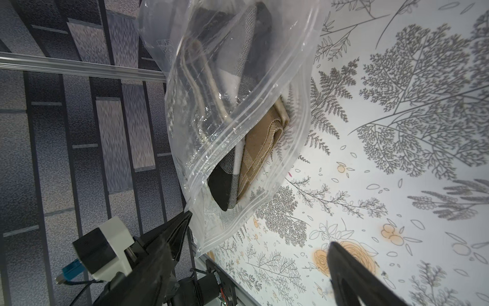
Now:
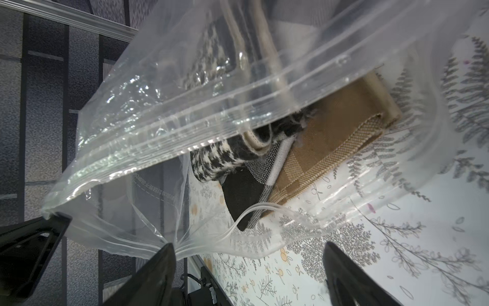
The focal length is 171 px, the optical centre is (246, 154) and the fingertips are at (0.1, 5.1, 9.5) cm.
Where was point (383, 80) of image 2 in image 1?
[282, 98]
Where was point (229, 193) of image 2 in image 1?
[211, 187]
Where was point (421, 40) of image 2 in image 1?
[294, 76]
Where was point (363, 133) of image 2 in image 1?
[271, 131]
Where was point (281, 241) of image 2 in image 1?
[252, 214]
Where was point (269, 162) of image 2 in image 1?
[231, 158]
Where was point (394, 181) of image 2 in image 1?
[295, 156]
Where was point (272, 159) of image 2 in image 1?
[232, 156]
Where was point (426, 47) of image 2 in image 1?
[295, 79]
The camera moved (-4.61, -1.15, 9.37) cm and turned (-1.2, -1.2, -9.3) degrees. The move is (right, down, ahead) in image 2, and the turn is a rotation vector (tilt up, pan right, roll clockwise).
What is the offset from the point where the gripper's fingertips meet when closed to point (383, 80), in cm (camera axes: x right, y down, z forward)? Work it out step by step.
Same point in image 1: (282, 98)
Lens distortion: small
Without the rotation = (282, 98) rotated by (1.2, 1.2, 9.3) degrees = (295, 101)
Parallax in x = 295 - 383 = -88 px
Pixels from centre = 295 - 246 = 49 px
Depth = (focal length × move right - pixels from centre × move ahead) / parallax = (171 × (-4.61) - 49 × 9.37) / (-88) = (-788.31 - 459.13) / (-88) = -1247.44 / (-88) = 14.2 cm
Right of the camera ≈ 11.4 cm
Down from the camera ≈ -5.7 cm
From the fingertips = (right, down, depth) - fingertips = (11.4, -5.7, 14.2) - (0.1, 5.1, 9.5) = (11.3, -10.8, 4.7) cm
Between the fingers? no
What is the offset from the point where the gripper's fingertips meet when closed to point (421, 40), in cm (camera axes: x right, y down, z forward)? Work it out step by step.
Same point in image 1: (294, 76)
Lens distortion: small
Without the rotation = (294, 76) rotated by (1.2, 1.2, 9.3) degrees = (311, 80)
Parallax in x = 311 - 421 = -110 px
Pixels from centre = 311 - 246 = 65 px
Depth = (focal length × move right - pixels from centre × move ahead) / parallax = (171 × (-4.61) - 65 × 9.37) / (-110) = (-788.31 - 609.05) / (-110) = -1397.36 / (-110) = 12.7 cm
Right of the camera ≈ 13.0 cm
Down from the camera ≈ -7.9 cm
From the fingertips = (right, down, depth) - fingertips = (13.0, -7.9, 12.7) - (0.1, 5.1, 9.5) = (12.9, -13.0, 3.2) cm
Between the fingers? no
